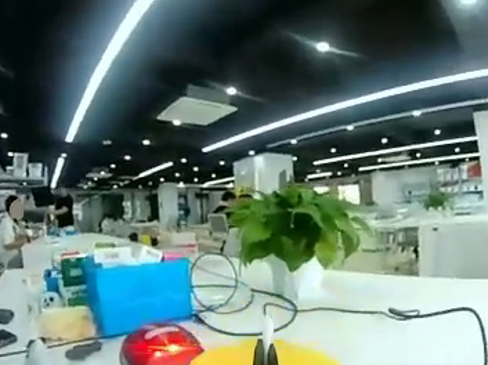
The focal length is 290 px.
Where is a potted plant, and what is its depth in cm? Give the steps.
Position in the image: (297, 228)
Edges: (260, 197), (330, 266)
Size in pixels = √((330 - 260)² + (266 - 197)²) = 98 px
Physical size ≈ 23.7 cm
Depth = focal length × physical size / size in pixels = 290 × 23.7 / 98 = 70.1 cm
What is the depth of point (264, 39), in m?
2.778
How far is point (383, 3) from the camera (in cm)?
214.1
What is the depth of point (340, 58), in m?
3.125
